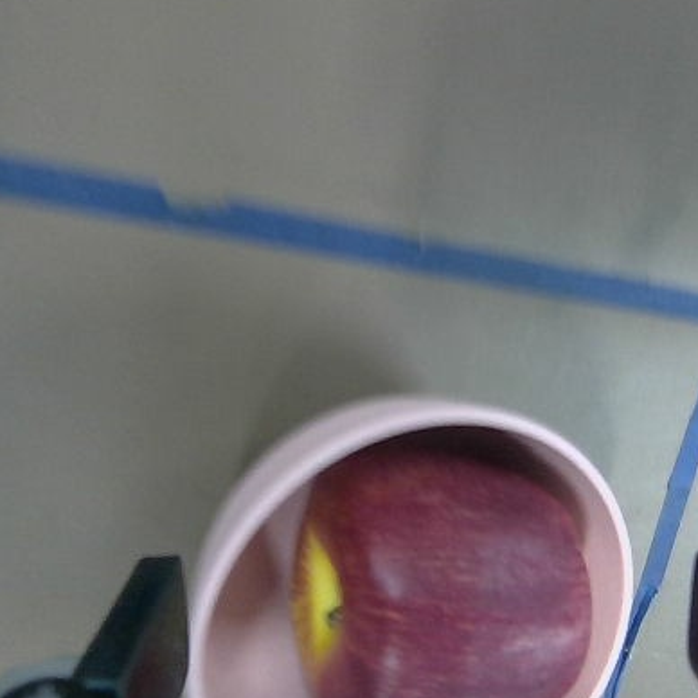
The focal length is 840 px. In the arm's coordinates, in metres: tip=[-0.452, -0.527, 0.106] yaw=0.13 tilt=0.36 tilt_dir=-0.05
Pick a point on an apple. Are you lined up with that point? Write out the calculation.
Apple: at (441, 596)
Going straight down, the gripper lands at: (336, 459)
Gap right in the image: about 0.015 m
Gap up in the image: about -0.025 m
Image right, in the arm's axes = (cos(yaw), sin(yaw)) = (cos(0.13), sin(0.13)) = (0.992, 0.130)
Image up, in the arm's axes = (-sin(yaw), cos(yaw)) = (-0.130, 0.992)
Move = gap right * image right + gap up * image up = 0.015 * (0.992, 0.130) + (-0.025) * (-0.130, 0.992) = (0.018, -0.023) m
Target = tip + move = (-0.452, -0.527) + (0.018, -0.023) = (-0.434, -0.550) m
Length of the move = sqrt(0.018^2 + (-0.023)^2) = 0.029 m
Lined up (within 0.02 m)? 0.029 >= 0.02, so no
